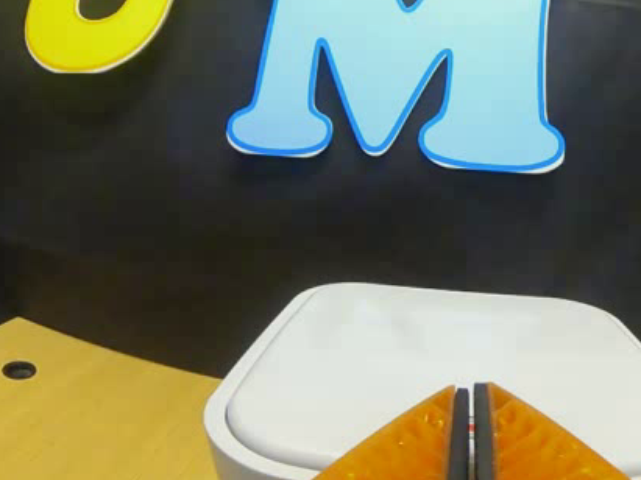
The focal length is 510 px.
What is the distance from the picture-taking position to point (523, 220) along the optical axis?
48.3 centimetres

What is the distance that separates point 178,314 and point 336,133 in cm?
34.5

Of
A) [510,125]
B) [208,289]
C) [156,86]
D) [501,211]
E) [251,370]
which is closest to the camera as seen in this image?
[251,370]

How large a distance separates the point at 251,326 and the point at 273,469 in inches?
18.46

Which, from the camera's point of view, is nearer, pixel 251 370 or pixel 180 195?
pixel 251 370

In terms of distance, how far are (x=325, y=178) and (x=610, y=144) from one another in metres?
0.31

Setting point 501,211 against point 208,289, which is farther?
point 208,289

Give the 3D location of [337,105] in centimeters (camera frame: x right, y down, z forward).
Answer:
(1.3, -15.1, 48.0)

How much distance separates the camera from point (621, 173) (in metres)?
0.45

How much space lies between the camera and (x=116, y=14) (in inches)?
20.63

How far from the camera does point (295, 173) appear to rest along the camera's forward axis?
521mm

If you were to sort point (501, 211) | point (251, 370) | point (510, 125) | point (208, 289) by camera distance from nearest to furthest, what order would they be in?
point (251, 370)
point (510, 125)
point (501, 211)
point (208, 289)

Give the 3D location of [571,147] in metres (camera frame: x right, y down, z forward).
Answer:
(0.253, -0.105, 0.446)

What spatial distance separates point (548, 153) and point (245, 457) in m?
0.41

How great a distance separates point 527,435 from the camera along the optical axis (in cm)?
11.5

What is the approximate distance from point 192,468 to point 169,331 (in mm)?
233

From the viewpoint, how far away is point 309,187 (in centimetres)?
52.2

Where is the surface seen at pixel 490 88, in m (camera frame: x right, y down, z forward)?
(0.159, -0.166, 0.433)

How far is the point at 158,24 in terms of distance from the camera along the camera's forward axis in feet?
1.68

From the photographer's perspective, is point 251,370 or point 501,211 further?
point 501,211

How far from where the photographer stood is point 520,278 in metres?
0.51

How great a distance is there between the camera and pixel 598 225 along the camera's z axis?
474 mm

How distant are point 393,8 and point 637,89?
277 millimetres
